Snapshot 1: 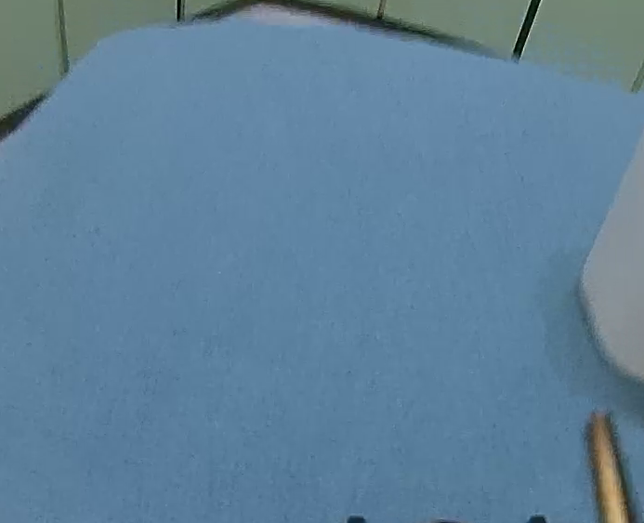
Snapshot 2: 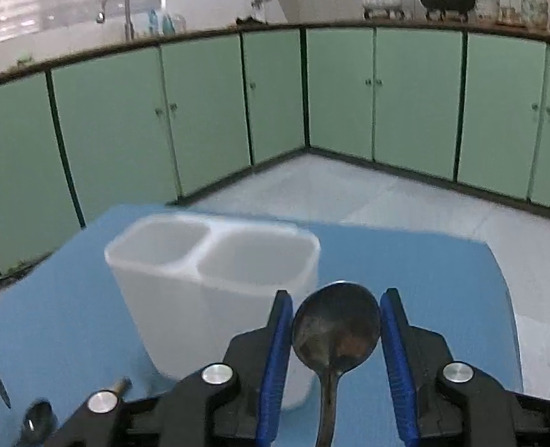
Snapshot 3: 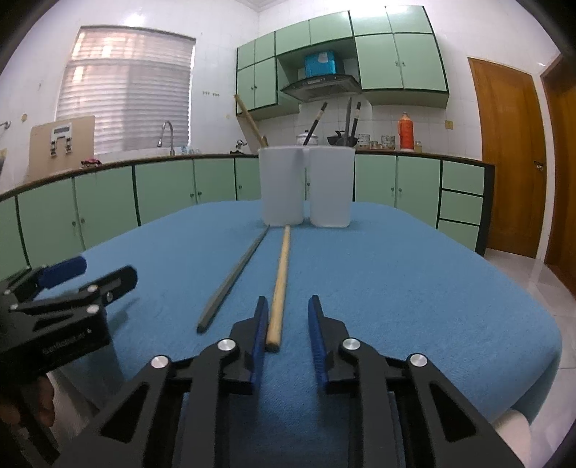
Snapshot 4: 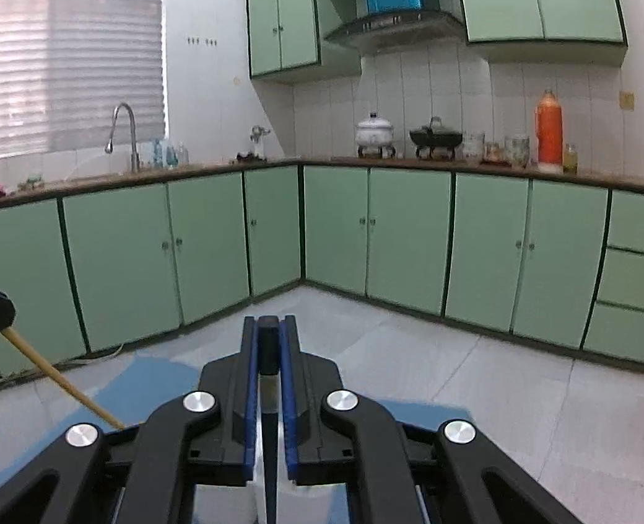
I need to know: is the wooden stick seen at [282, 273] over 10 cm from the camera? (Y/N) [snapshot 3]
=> Y
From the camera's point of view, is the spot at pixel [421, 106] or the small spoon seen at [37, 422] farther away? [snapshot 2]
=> The spot at pixel [421, 106]
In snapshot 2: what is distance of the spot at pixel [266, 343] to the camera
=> 9.3 cm
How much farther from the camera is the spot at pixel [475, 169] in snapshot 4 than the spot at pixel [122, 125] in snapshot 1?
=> 127.7 cm
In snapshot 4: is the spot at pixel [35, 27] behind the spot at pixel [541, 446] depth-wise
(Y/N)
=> Y
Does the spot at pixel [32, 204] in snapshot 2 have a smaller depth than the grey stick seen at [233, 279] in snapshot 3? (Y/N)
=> N
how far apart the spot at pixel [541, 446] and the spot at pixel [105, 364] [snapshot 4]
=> 174.7 cm
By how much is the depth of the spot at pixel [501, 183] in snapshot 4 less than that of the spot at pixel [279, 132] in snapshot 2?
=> 62.1 cm
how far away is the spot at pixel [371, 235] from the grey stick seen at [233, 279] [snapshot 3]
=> 19.9 cm
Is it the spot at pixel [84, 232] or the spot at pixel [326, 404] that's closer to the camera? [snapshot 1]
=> The spot at pixel [326, 404]
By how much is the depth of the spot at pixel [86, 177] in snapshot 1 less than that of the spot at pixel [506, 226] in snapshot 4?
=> 127.9 cm
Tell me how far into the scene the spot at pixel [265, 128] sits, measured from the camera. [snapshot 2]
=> 204.3 cm
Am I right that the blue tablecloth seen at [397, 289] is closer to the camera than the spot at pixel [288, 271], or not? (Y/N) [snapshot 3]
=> Y
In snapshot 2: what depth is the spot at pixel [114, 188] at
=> 154.6 cm
